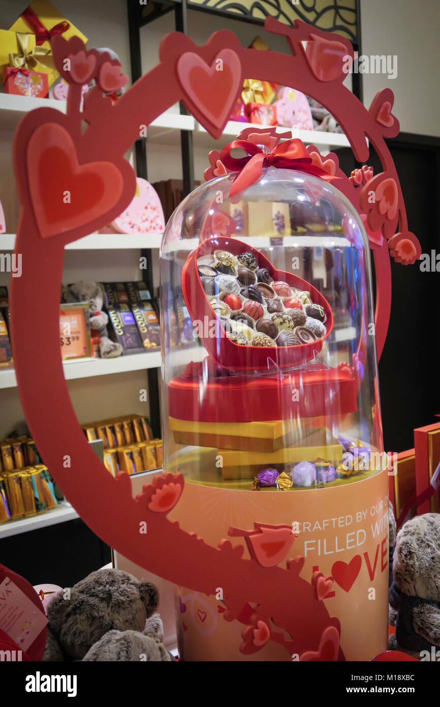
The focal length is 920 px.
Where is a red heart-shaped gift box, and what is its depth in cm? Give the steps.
Pixel: (224, 342)
Opposite edges: (187, 261), (304, 362)
Span in the image = sqrt((304 - 187)^2 + (362 - 261)^2) = 155 px
Real span ≈ 23.3 cm
Distance from the camera = focal length * real span / span in the image = 920 * 23.3 / 155 = 138.3 cm
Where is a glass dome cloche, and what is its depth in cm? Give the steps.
Pixel: (268, 336)
Opposite edges: (262, 170), (279, 489)
Span in the image = sqrt((279 - 262)^2 + (489 - 170)^2) = 319 px
Real span ≈ 50.0 cm
Distance from the camera = focal length * real span / span in the image = 920 * 50.0 / 319 = 144.2 cm
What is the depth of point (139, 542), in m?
1.228
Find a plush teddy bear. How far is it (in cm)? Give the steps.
Pixel: (105, 620)
Opposite edges: (49, 624), (159, 617)
Span in the image = sqrt((159 - 49)^2 + (624 - 617)^2) = 110 px
Real span ≈ 15.7 cm
Distance from the camera = focal length * real span / span in the image = 920 * 15.7 / 110 = 131.3 cm
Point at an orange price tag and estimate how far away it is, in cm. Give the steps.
Pixel: (74, 332)
Opposite edges: (73, 305), (75, 358)
Span in the image = sqrt((75 - 73)^2 + (358 - 305)^2) = 53 px
Real span ≈ 15.6 cm
Distance from the camera = focal length * real span / span in the image = 920 * 15.6 / 53 = 270.8 cm
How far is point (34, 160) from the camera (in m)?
1.126
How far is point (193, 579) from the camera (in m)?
1.262
